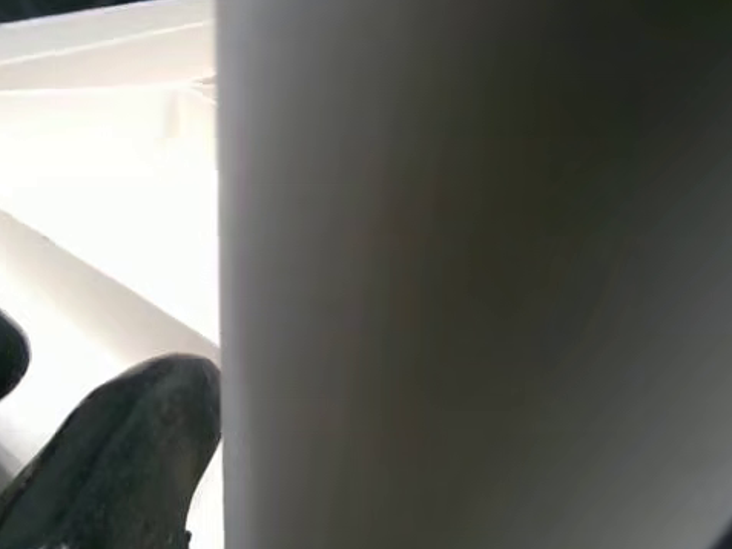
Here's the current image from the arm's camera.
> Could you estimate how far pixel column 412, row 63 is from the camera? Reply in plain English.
The image puts pixel column 412, row 63 at a depth of 4.3 centimeters.
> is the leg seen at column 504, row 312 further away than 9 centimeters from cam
no
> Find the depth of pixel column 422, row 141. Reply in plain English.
In this image, the depth of pixel column 422, row 141 is roughly 4.5 centimeters.
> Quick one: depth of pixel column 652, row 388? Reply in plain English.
The range from the camera to pixel column 652, row 388 is 5.4 centimeters.
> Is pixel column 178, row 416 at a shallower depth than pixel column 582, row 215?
no
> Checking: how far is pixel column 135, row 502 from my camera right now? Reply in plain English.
As far as I can tell, pixel column 135, row 502 is 6.2 centimeters from the camera.
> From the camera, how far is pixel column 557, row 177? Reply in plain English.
Along the camera's viewing axis, pixel column 557, row 177 is 4.4 centimeters out.
